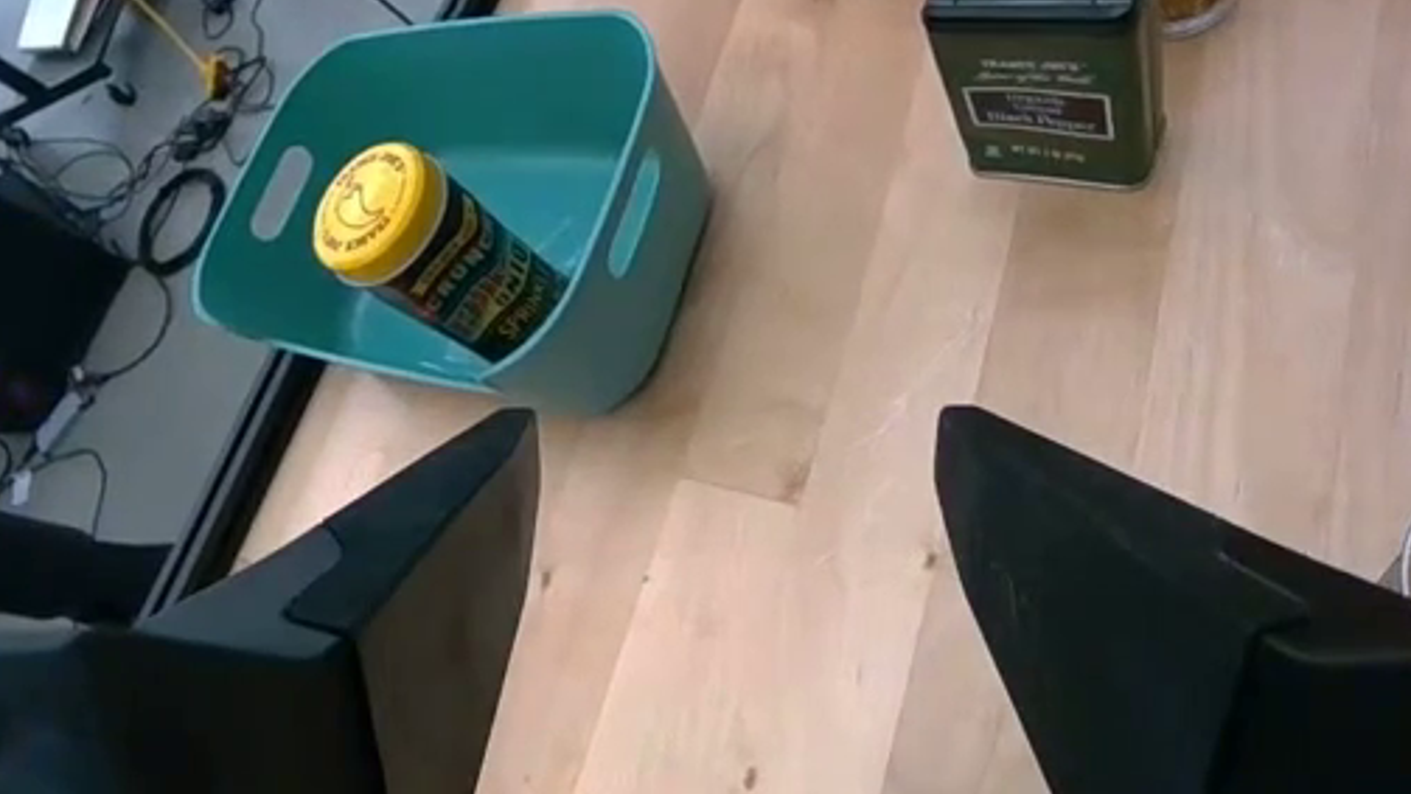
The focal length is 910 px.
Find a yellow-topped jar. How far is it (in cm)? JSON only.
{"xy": [408, 237], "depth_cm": 28.9}
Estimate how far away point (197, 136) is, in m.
2.40
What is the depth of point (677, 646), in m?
0.30
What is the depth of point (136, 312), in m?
2.18
